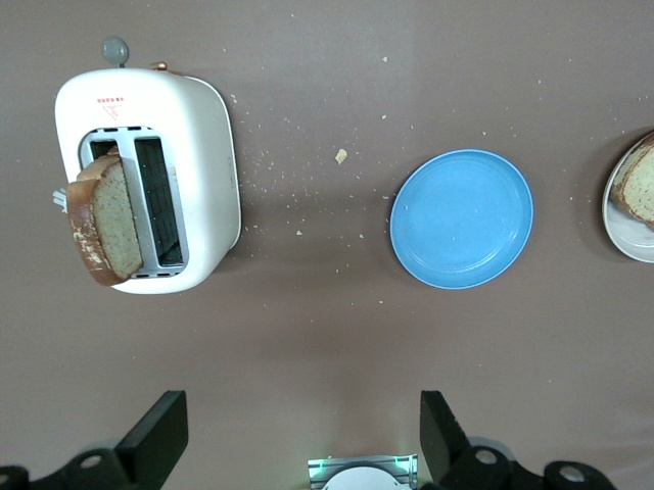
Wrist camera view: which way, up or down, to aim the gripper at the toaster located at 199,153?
up

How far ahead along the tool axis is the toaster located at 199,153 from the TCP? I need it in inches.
9.3

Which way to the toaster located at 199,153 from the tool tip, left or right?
left

